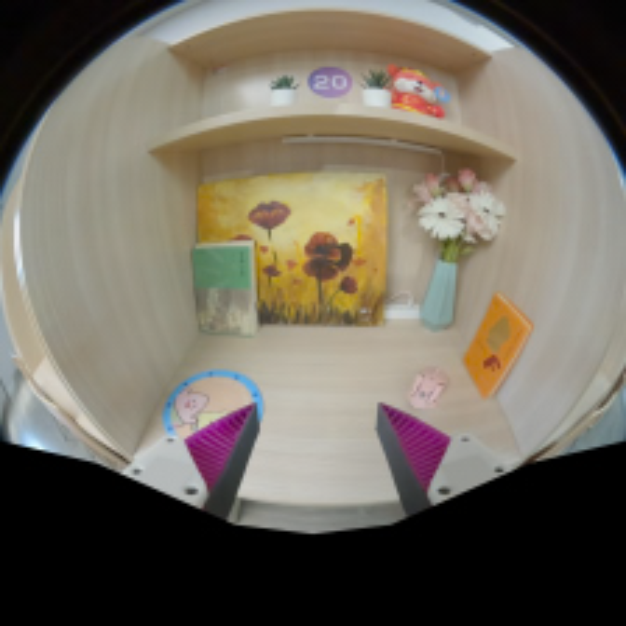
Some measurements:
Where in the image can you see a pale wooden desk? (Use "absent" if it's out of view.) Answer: (x=314, y=392)
